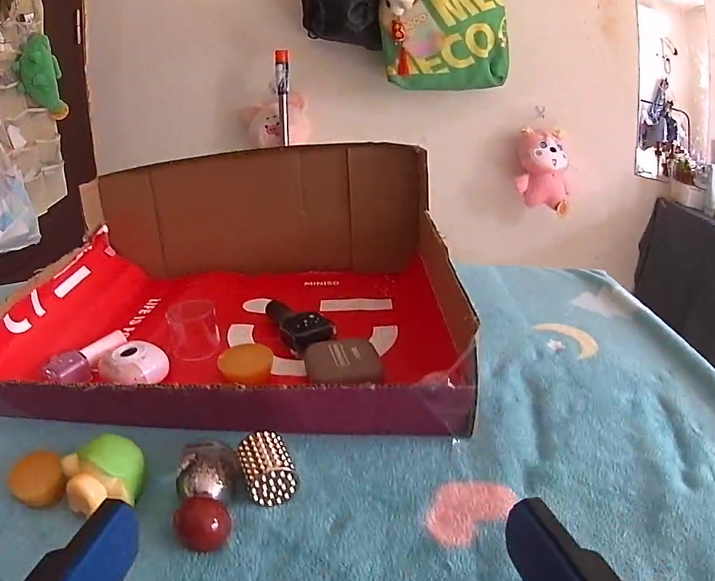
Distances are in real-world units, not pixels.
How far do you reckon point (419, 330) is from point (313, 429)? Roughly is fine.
14 centimetres.
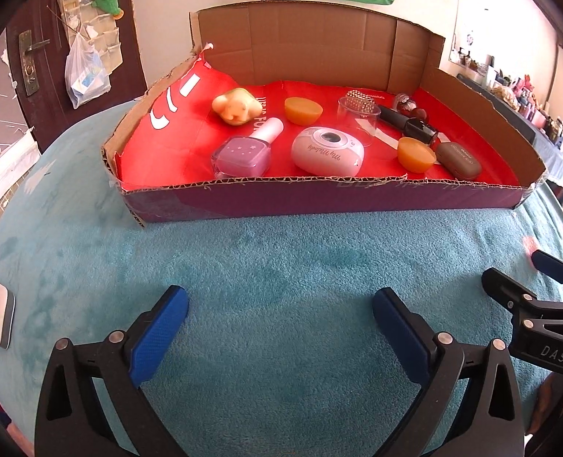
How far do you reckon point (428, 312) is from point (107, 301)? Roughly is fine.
18 centimetres.
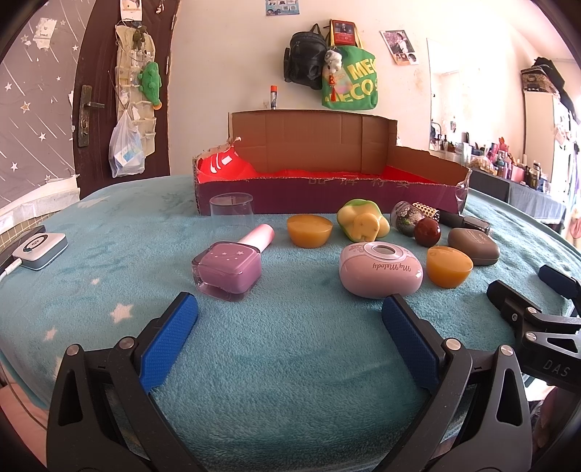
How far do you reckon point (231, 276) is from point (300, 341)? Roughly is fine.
5 centimetres.
